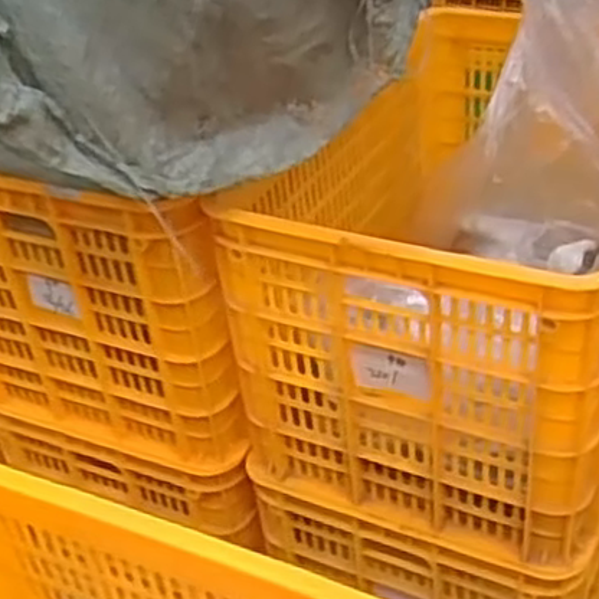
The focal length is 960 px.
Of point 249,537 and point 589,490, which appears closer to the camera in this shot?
point 589,490

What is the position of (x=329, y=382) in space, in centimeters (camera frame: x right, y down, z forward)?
(3.1, 8.7, 101.2)

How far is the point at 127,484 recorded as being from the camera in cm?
127.7

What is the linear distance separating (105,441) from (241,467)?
19.0 cm

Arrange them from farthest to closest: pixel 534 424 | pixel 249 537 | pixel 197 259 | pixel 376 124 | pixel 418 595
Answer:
1. pixel 376 124
2. pixel 249 537
3. pixel 418 595
4. pixel 197 259
5. pixel 534 424

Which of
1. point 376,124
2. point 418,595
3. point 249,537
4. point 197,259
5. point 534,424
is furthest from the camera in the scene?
point 376,124

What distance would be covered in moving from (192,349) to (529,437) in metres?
0.383

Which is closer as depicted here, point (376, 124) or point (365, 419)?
point (365, 419)

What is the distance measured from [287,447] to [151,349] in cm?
19.0

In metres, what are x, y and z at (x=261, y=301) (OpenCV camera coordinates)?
(-0.039, 0.002, 0.987)

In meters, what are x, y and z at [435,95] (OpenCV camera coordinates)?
(0.199, -0.297, 1.409)

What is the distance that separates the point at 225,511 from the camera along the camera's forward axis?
1.209m

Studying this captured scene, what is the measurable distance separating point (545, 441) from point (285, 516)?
0.386 meters

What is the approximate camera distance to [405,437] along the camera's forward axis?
1.006m

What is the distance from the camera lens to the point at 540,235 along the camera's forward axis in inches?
47.93

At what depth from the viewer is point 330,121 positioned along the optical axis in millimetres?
962

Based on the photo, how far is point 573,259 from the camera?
117.7 cm

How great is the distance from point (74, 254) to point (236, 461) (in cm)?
31.8

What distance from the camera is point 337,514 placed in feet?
3.648

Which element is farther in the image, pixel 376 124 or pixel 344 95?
pixel 376 124

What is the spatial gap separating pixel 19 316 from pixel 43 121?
16.60 inches

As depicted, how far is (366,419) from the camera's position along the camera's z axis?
1015 mm

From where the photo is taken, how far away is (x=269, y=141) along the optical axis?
93.0cm
